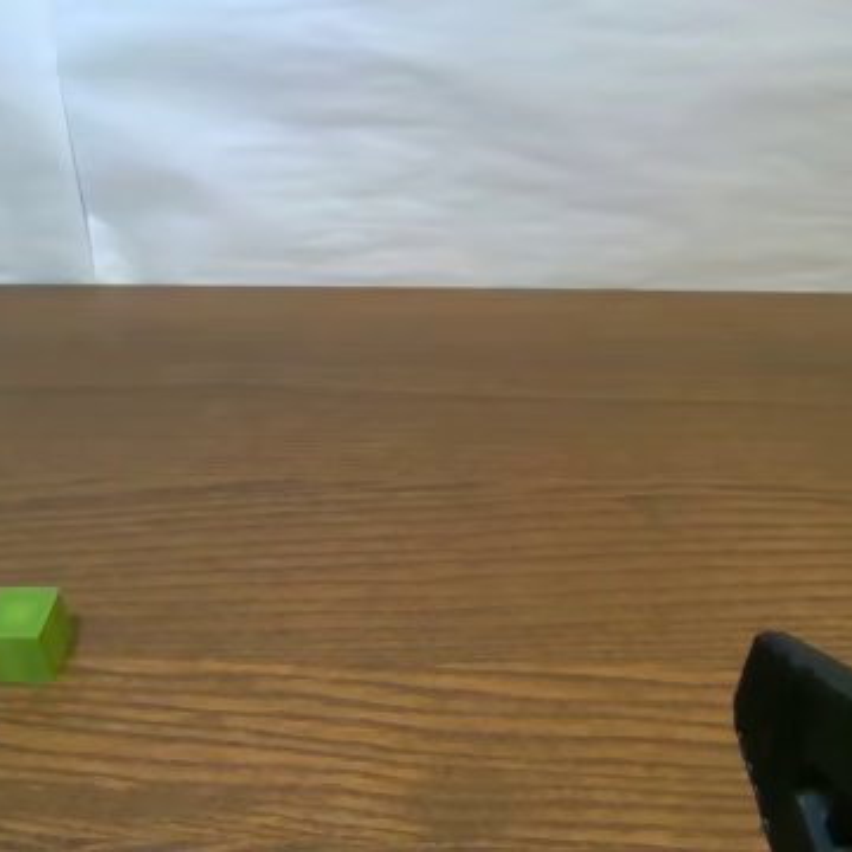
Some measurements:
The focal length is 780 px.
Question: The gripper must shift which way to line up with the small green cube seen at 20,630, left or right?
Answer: Left.

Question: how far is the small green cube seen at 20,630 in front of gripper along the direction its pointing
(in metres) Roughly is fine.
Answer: 0.14 m.

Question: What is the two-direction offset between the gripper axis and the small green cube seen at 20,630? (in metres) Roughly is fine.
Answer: Left by 0.13 m; down by 0.13 m.

